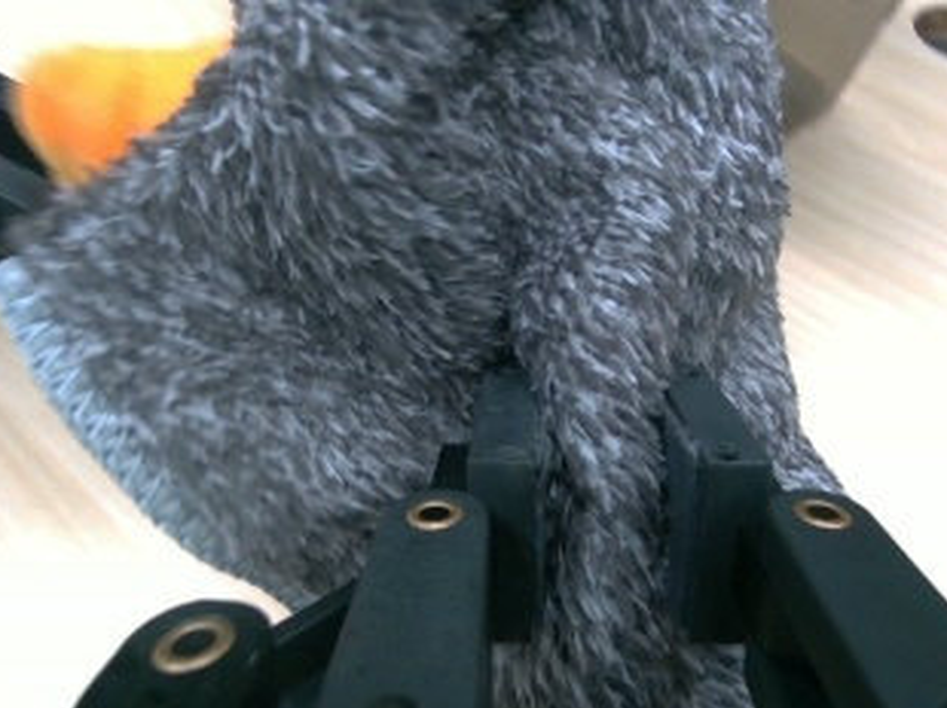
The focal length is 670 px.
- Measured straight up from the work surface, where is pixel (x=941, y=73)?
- Roughly 0 mm.
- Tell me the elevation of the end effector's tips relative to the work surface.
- Roughly 88 mm.
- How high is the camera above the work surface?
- Roughly 187 mm.
